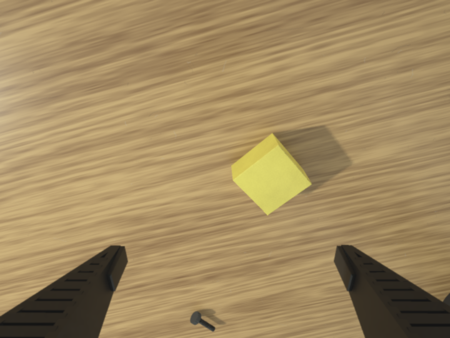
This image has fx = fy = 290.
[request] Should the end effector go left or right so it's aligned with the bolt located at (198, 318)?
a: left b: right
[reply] a
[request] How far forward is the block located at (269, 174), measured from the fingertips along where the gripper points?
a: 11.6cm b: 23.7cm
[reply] a
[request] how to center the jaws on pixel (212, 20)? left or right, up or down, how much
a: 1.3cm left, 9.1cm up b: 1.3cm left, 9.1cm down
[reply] a
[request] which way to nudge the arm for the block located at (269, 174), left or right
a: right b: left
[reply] a
